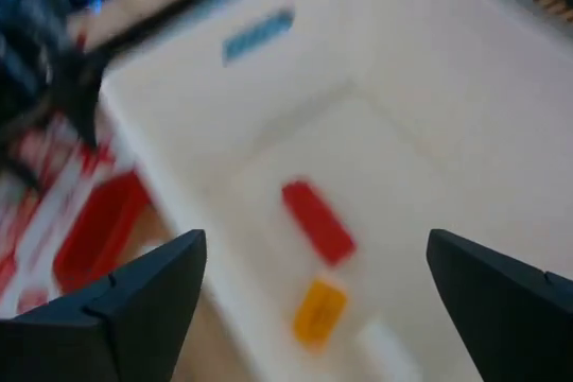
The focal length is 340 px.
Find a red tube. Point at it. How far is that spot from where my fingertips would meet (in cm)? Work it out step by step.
Where the fingertips would meet: pixel (327, 250), depth: about 10.9 cm
Red tube: pixel (317, 222), depth: about 40.5 cm
Ahead = object depth - fingertip depth = 40.5 - 10.9 = 29.6 cm
Right of the fingertips: about 1.7 cm
Down from the fingertips: about 1.7 cm
Total distance = sqrt(ahead^2 + right^2 + down^2) = sqrt(29.6^2 + 1.7^2 + 1.7^2) = 29.7 cm
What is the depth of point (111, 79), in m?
0.256
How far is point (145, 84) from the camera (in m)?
0.275
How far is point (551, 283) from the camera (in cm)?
7.0
